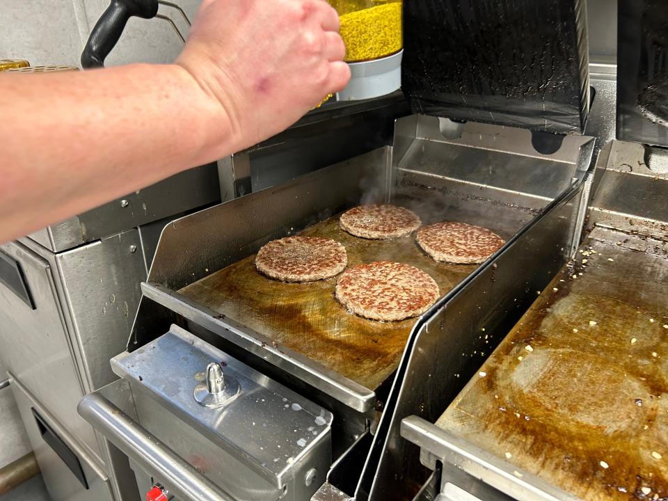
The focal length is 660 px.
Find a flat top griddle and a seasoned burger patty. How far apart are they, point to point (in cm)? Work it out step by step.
Flat top griddle: at (321, 310), depth: about 70.3 cm
Seasoned burger patty: at (386, 290), depth: about 71.4 cm
Offset across the image: about 7.4 cm
Depth offset = 71.4 - 70.3 = 1.1 cm
Total distance = sqrt(offset across the image^2 + depth offset^2) = sqrt(7.4^2 + 1.1^2) = 7.5 cm
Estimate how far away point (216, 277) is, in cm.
75.4
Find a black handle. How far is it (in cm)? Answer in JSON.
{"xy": [60, 449], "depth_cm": 86.3}
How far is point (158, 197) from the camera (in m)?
0.719
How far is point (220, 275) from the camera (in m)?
0.759
